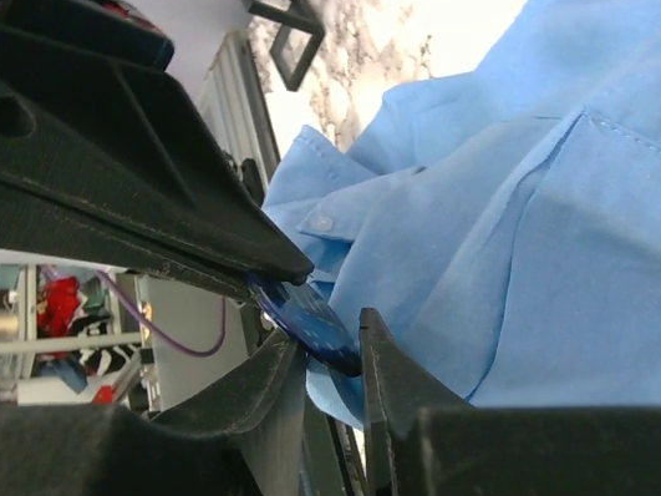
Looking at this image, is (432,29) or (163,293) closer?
(432,29)

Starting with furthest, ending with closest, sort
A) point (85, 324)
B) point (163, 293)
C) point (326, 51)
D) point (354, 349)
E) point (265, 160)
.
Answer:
point (85, 324) → point (163, 293) → point (265, 160) → point (326, 51) → point (354, 349)

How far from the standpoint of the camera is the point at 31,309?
2.019m

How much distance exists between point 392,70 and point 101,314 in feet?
6.773

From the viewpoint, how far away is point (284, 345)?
4.40 inches

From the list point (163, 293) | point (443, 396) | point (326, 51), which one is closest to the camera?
point (443, 396)

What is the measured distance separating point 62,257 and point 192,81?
658mm

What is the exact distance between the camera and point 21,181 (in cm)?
10.8

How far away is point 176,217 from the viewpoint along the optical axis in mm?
121

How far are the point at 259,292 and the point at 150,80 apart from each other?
75mm

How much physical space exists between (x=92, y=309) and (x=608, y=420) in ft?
7.653

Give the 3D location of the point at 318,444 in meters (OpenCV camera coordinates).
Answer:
(-0.012, 0.187, 0.464)

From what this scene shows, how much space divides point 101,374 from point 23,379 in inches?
14.62

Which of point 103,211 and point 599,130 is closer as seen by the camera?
point 103,211

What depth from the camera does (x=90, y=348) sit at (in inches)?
81.22

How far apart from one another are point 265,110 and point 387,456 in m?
0.563

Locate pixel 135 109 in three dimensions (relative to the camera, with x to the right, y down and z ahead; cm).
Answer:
(-5.3, -3.8, 13.5)

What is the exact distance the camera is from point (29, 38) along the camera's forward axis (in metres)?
0.116

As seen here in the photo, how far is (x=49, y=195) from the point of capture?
111 mm

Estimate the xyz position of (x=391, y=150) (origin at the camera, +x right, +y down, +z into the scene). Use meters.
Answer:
(0.047, -0.075, 0.374)

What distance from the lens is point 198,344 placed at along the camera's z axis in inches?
28.56

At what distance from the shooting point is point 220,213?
0.136 m
